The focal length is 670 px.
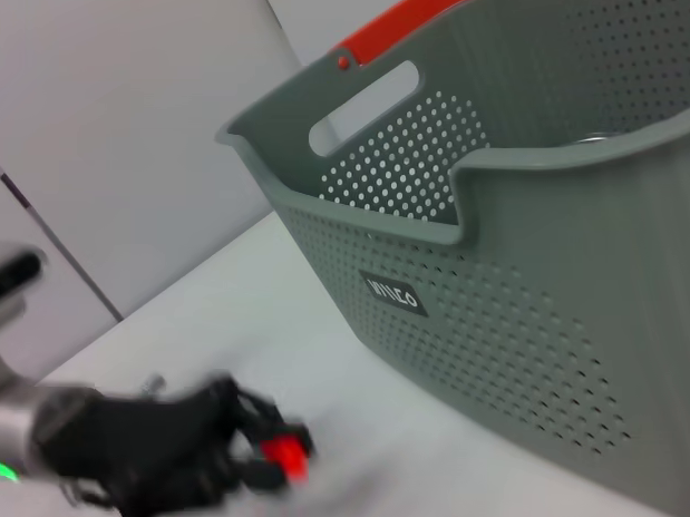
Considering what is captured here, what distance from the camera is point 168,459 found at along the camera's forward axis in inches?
13.36

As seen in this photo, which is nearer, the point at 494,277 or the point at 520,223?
the point at 520,223

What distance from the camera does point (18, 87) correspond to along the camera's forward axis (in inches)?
29.54

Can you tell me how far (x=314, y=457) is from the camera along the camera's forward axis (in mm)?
448

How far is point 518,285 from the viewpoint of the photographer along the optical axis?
257 mm

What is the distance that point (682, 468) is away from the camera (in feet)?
0.865

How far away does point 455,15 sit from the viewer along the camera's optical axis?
21.07 inches

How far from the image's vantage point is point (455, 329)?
32.7cm

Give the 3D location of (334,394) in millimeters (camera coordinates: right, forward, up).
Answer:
(-7, 493, -100)

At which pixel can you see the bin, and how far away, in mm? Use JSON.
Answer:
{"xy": [523, 284], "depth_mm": 254}

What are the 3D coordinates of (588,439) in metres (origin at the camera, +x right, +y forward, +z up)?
(0.107, 0.298, -0.080)

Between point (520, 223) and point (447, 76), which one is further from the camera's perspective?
point (447, 76)

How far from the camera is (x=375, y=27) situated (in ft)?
1.719

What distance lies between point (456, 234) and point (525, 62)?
0.324 m

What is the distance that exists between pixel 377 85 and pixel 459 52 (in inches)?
10.25

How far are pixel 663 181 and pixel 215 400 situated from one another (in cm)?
26.1

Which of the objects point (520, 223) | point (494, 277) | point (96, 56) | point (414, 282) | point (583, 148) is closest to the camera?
point (583, 148)

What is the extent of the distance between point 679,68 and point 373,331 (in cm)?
26.2
